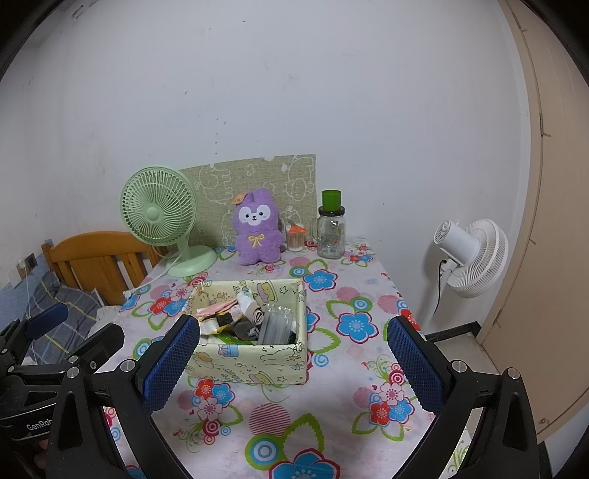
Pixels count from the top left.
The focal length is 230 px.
[INFO] width of the purple plush rabbit: 12cm
[INFO] closest to lens, the pale yellow cartoon-print box or the purple plush rabbit: The pale yellow cartoon-print box
[INFO] more distant of the white floor fan at column 477, row 250 / the green desk fan at column 158, row 202: The white floor fan
